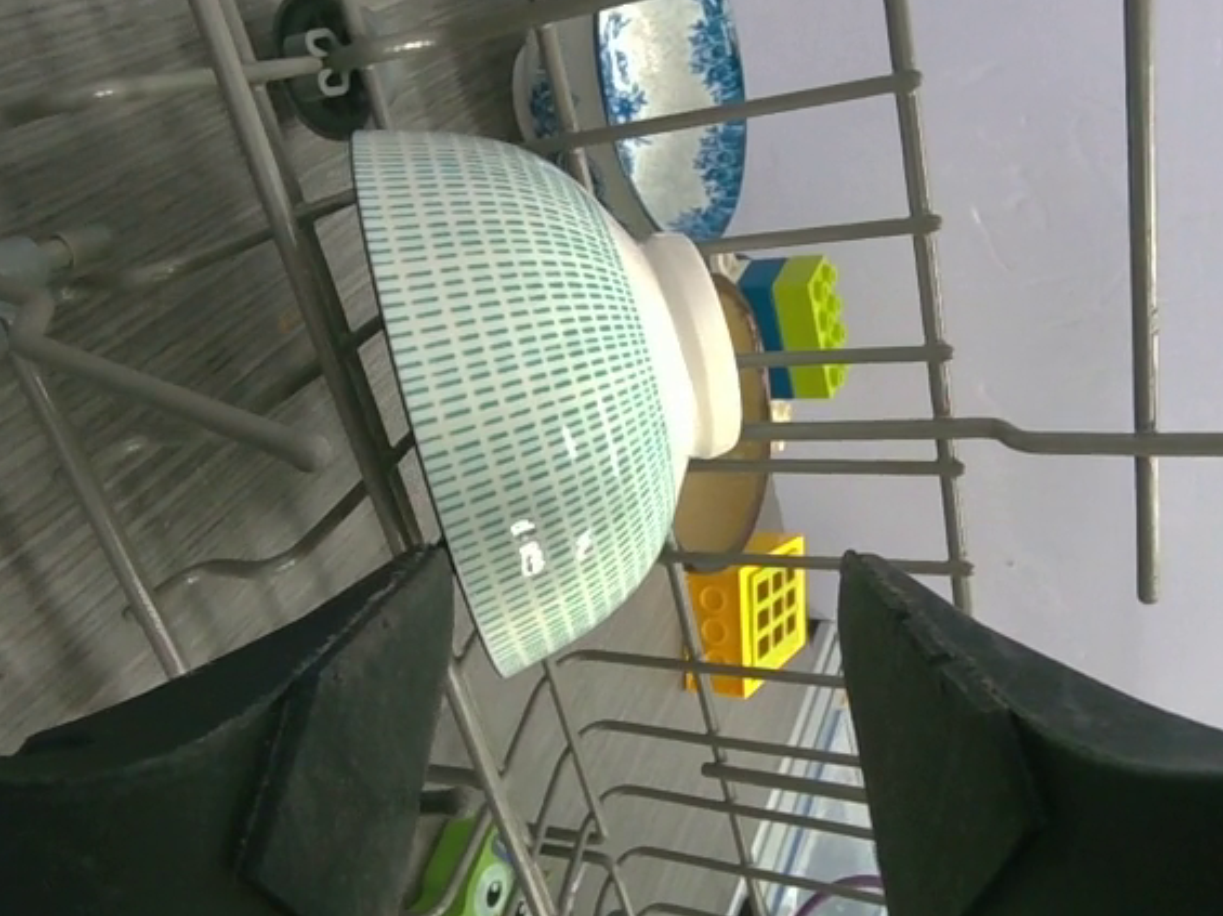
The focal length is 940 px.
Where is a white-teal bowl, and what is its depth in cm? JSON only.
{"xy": [553, 319], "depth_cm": 14.6}
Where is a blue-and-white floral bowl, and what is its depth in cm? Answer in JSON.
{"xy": [648, 53], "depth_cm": 36.9}
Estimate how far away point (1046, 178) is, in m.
0.465
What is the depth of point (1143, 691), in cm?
61.1
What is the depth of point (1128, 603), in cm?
57.9
